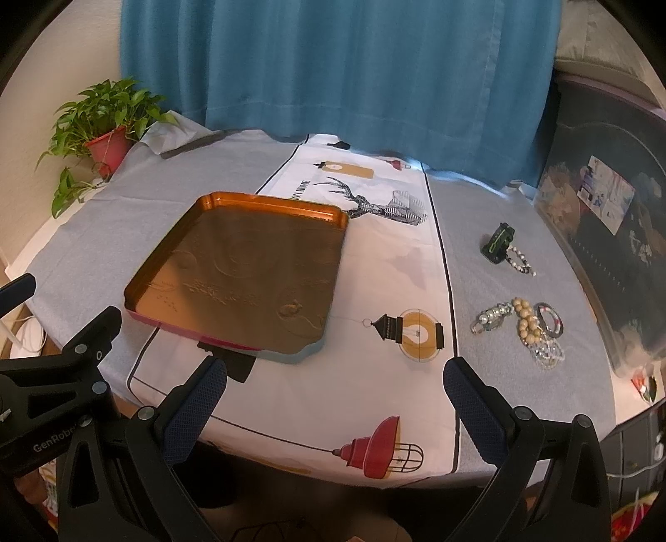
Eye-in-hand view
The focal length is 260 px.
relative depth point [380, 334] wrt point [427, 425]: 2.5 in
relative depth point [428, 198] wrt point [386, 392]: 10.4 in
relative depth point [346, 149] wrt point [393, 270]: 11.8 in
lens-to-point [494, 176] distance: 22.1 in
point [346, 149] / point [427, 425] distance: 25.7 in
straight-line distance point [428, 198] to point [494, 176]: 11.2 in
Distance (point [386, 392], point [380, 334]): 2.5 in
